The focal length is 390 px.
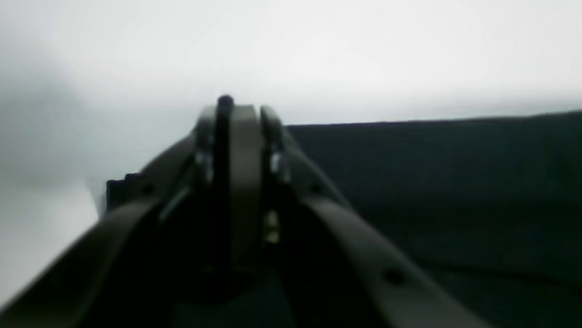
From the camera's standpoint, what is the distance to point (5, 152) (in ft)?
0.674

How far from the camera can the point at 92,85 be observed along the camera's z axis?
0.710 ft

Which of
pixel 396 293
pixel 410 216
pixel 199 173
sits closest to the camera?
pixel 396 293

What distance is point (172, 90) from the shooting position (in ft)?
0.726

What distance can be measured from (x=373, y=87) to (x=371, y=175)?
2.40 inches

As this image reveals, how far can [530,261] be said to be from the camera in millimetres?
213

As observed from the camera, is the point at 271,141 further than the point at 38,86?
No

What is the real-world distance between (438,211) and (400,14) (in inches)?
4.74

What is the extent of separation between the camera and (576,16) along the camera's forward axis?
0.830 feet

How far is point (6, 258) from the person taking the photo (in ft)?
0.649

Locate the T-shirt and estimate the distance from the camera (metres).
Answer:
(483, 194), 0.208 metres

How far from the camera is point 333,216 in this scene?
0.080 metres

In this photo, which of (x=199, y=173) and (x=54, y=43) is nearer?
(x=199, y=173)

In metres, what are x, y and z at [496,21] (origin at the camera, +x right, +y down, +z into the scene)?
(0.123, -0.087, 0.249)

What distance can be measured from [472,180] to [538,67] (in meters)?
0.094

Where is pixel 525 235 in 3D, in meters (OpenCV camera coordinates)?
(0.114, 0.034, 0.214)

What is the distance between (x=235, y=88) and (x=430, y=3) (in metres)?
0.132

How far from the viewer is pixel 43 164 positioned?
20.7cm
